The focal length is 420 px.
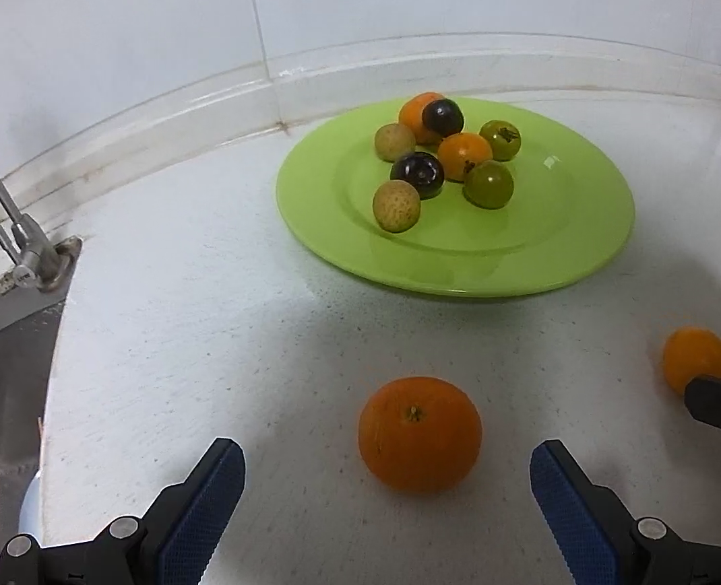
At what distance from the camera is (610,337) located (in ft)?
0.550

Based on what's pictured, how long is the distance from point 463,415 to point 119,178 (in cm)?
34.9

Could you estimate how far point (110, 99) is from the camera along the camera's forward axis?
281 mm

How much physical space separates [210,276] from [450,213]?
139 millimetres

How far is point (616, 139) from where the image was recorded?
300mm

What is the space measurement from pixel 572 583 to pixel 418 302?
0.139 meters

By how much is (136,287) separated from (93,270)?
2.17 inches

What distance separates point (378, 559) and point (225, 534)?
0.189ft

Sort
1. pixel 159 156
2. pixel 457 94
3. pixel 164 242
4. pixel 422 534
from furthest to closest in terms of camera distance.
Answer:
pixel 457 94
pixel 159 156
pixel 164 242
pixel 422 534

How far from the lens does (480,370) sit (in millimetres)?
165

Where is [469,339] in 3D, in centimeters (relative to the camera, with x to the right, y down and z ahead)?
(4.8, 2.0, 17.6)

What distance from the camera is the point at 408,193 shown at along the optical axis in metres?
0.211

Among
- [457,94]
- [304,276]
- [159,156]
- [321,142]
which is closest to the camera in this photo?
[304,276]

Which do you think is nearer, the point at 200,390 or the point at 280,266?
the point at 200,390

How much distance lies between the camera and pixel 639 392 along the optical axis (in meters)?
0.147

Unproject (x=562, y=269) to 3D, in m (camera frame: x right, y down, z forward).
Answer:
(0.093, -0.012, 0.177)

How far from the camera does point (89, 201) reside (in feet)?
1.043

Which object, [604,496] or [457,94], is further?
[457,94]

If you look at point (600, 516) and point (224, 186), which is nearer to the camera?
point (600, 516)

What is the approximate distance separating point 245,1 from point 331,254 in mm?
243

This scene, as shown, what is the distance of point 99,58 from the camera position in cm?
25.1

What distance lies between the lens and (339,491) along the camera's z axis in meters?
0.137

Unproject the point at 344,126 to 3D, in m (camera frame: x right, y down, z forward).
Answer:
(-0.013, -0.121, 0.286)
